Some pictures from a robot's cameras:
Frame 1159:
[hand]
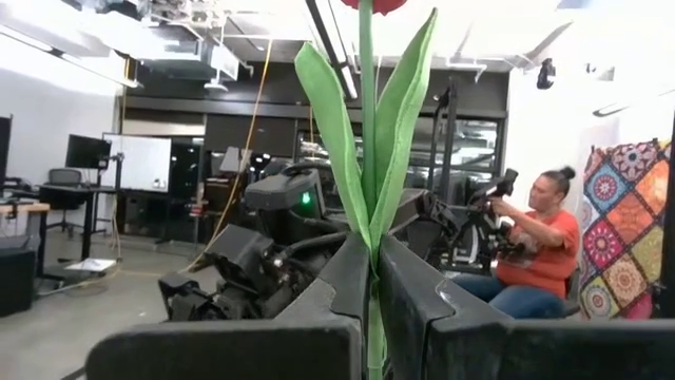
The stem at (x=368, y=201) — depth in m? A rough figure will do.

about 0.1 metres

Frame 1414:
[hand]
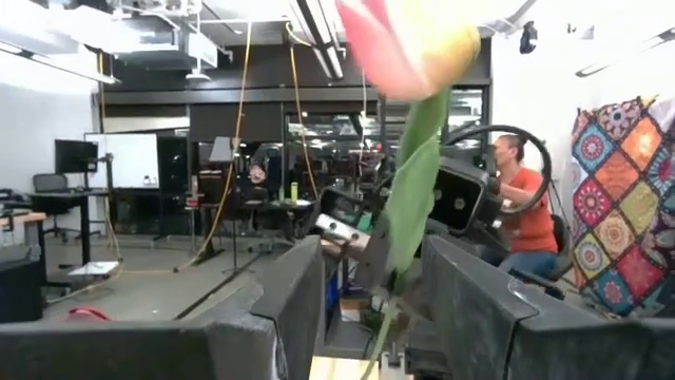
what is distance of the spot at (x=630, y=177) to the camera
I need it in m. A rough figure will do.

about 2.6 metres

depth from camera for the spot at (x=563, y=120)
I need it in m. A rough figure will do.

about 4.2 metres

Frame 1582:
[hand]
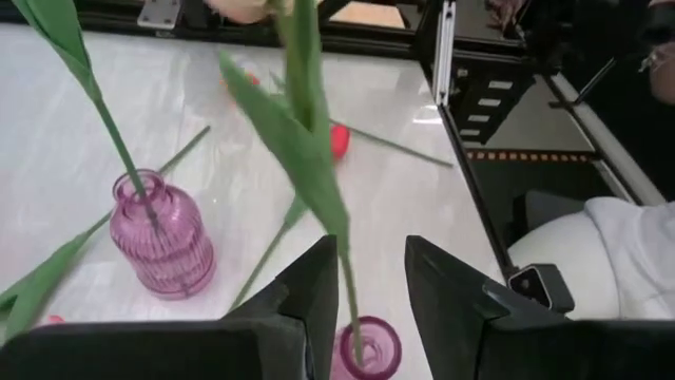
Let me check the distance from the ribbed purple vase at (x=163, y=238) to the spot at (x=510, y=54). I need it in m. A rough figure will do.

about 0.7 metres

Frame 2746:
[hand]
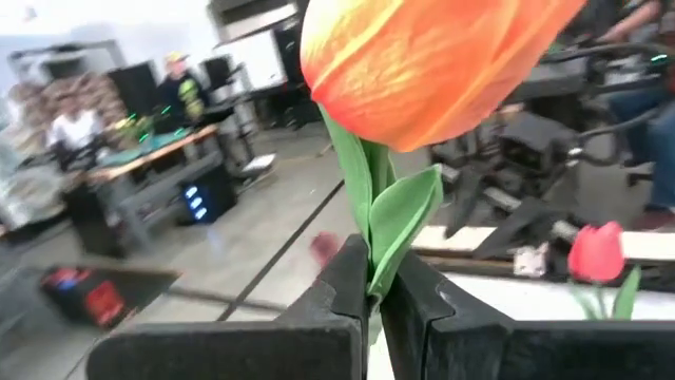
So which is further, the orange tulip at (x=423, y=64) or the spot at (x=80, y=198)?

the spot at (x=80, y=198)

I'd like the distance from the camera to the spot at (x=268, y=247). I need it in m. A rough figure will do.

about 2.7 metres

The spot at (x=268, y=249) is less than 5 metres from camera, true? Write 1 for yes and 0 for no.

1

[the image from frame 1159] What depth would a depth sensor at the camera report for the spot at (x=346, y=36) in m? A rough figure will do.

about 2.8 metres

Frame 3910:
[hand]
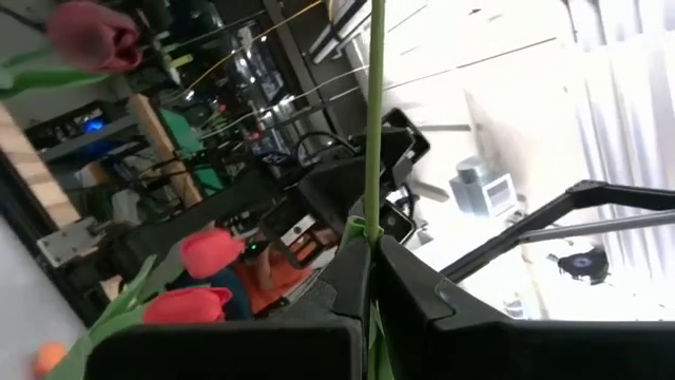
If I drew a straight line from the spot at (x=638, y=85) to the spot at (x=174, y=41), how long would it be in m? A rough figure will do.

about 4.3 metres

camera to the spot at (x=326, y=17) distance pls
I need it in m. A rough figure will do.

about 4.5 metres

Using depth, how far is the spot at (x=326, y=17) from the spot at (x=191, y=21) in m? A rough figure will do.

about 1.7 metres

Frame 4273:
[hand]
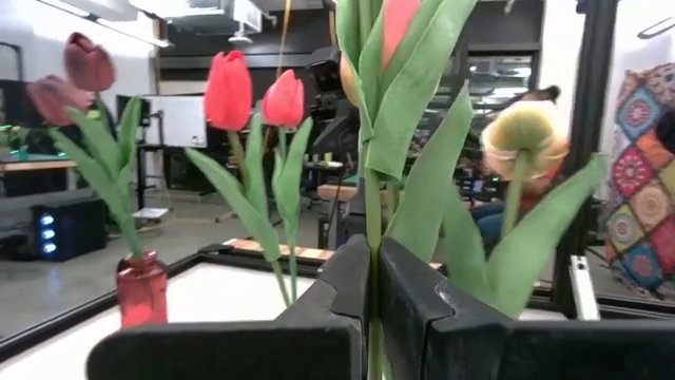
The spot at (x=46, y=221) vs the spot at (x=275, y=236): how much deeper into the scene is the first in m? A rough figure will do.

about 2.5 metres

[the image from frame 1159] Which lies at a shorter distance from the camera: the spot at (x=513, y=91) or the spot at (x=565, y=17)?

the spot at (x=565, y=17)

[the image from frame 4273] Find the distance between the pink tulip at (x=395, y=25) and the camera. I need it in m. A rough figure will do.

about 0.1 metres

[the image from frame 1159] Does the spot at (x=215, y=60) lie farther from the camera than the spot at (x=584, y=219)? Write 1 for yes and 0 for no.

1

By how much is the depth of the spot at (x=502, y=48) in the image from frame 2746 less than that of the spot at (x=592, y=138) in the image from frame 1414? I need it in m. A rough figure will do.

2.9 metres

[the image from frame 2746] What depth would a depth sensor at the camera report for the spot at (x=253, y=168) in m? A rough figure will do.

about 4.1 metres

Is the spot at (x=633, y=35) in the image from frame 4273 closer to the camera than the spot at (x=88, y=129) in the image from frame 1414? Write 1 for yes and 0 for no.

1

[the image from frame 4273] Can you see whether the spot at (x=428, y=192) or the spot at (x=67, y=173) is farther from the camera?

the spot at (x=67, y=173)

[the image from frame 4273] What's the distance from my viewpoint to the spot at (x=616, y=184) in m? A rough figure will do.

about 2.9 metres

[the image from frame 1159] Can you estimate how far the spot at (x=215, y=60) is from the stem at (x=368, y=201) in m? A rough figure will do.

about 4.7 metres

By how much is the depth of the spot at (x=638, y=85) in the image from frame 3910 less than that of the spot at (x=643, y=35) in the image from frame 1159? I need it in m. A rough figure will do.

2.0 metres

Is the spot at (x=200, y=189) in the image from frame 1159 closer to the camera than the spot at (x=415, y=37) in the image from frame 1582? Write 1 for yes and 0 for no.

0

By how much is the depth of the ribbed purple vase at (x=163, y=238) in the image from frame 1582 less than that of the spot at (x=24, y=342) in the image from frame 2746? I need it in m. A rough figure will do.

2.0 metres

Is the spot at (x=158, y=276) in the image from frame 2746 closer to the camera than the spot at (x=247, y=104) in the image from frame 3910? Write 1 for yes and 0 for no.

1

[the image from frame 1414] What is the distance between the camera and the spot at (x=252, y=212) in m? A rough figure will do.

about 4.2 metres

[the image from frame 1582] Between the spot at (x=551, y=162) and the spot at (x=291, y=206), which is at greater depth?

the spot at (x=551, y=162)

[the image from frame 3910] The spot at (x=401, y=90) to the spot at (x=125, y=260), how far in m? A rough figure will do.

about 4.2 metres

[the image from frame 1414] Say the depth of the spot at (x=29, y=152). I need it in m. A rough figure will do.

about 3.6 metres

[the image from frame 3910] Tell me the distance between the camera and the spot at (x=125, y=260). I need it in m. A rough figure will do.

about 0.6 metres

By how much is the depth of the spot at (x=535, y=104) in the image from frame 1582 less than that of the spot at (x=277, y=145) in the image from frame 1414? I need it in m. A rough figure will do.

2.7 metres

